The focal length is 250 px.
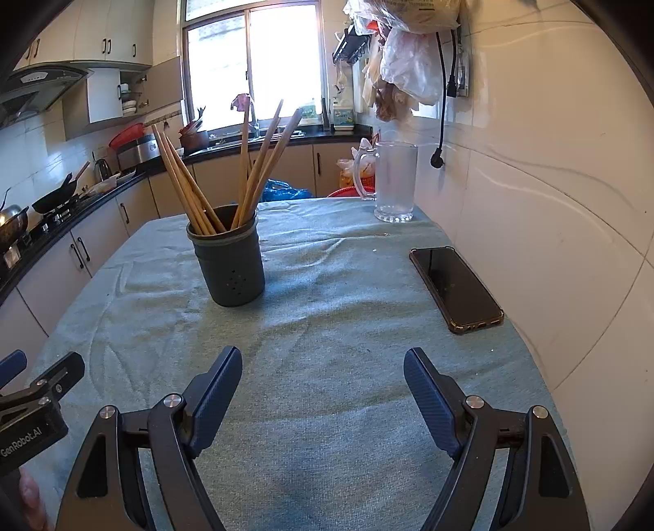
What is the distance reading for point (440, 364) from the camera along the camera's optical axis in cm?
21.4

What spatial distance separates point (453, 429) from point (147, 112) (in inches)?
96.71

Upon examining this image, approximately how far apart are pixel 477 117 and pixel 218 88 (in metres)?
1.99

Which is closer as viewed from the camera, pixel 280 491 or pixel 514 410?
pixel 280 491

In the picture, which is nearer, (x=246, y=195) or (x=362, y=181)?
(x=246, y=195)

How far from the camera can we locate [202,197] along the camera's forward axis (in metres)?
0.27

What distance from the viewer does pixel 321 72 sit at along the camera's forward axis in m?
1.41

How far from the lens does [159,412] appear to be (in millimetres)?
63

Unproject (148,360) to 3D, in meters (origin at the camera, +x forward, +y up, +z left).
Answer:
(0.223, -0.089, 0.195)

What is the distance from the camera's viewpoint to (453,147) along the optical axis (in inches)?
20.06

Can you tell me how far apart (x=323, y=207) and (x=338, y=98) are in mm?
1437

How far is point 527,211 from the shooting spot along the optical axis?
12.35 inches

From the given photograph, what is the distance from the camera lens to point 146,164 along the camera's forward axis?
120.6 cm

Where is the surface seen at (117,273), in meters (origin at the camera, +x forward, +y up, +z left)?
(0.370, 0.018, 0.402)

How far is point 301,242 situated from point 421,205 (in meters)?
0.56

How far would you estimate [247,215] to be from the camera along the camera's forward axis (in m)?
0.25

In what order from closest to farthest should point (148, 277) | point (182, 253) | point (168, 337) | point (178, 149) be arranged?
1. point (168, 337)
2. point (148, 277)
3. point (182, 253)
4. point (178, 149)
